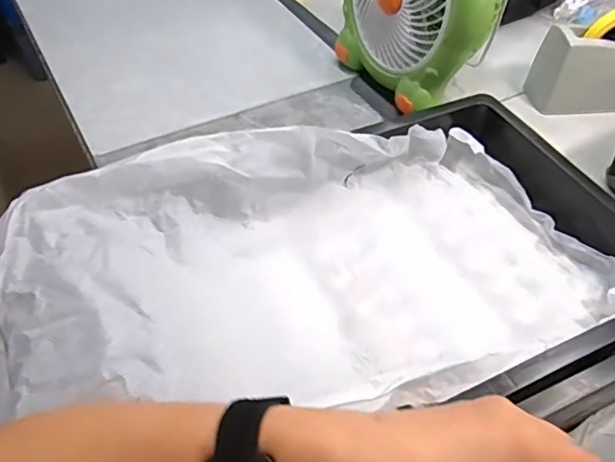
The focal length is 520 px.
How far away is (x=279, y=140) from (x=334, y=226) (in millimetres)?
95

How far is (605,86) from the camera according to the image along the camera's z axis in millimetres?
690

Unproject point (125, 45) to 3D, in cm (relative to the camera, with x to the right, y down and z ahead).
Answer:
(-24.6, -25.0, 73.5)

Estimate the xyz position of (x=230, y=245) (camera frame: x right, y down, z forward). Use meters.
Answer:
(-0.067, 0.014, 0.458)

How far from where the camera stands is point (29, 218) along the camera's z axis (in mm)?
412

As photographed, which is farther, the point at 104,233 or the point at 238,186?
the point at 238,186

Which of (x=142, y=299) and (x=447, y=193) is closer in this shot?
(x=142, y=299)

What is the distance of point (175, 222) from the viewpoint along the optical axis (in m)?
0.45

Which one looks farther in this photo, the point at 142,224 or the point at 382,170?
the point at 382,170

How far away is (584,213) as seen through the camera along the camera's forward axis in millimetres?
509

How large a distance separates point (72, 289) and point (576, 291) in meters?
0.43

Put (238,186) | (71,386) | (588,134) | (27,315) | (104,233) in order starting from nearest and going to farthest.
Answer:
(71,386), (27,315), (104,233), (238,186), (588,134)

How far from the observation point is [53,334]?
0.36 metres

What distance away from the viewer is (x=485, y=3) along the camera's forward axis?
21.83 inches

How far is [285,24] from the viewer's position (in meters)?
0.81

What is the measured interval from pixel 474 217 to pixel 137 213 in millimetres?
324

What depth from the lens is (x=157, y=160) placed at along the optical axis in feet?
1.47

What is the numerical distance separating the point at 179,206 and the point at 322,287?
0.14 meters

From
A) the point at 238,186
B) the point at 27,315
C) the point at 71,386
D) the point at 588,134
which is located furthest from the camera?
the point at 588,134

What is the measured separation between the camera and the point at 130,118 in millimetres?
677

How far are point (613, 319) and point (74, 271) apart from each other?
0.41m

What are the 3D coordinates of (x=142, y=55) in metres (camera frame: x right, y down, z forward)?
(-0.222, -0.234, 0.728)
